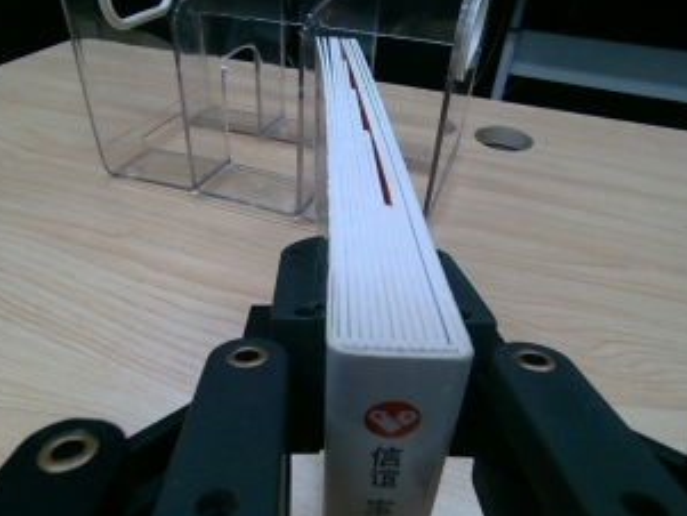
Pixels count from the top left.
The white book at pixel x=386, y=252 and the spot at pixel x=498, y=313 sit about 20 cm from each other.
The spot at pixel x=599, y=78 lies at a distance from the spot at pixel x=122, y=453 of about 189 cm.
The white book at pixel x=386, y=252 has a depth from the camera of 9 cm.
The spot at pixel x=405, y=405 lies at roughly 7 cm from the camera.
As far as I can tell, the spot at pixel x=411, y=434 is 7 cm from the camera.
In this image, the depth of the spot at pixel x=500, y=291 is roughly 28 cm.
The spot at pixel x=122, y=453 lies at roughly 6 cm from the camera.
